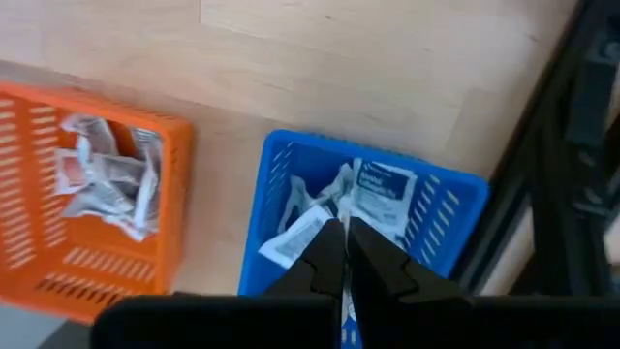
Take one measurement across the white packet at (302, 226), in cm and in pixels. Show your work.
True size ≈ 4.4 cm
Endpoints: (272, 260), (320, 206)
Size in pixels = sqrt((320 - 272)^2 + (260 - 206)^2) = 72 px
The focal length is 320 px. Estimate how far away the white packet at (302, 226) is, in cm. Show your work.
Distance = focal length * true size / size in pixels = 320 * 4.4 / 72 = 19.6 cm
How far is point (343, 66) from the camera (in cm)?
18.5
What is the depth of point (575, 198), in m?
0.153
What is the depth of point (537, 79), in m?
0.176
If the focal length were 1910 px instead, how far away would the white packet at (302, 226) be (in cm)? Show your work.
Distance = focal length * true size / size in pixels = 1910 * 4.4 / 72 = 116.7 cm
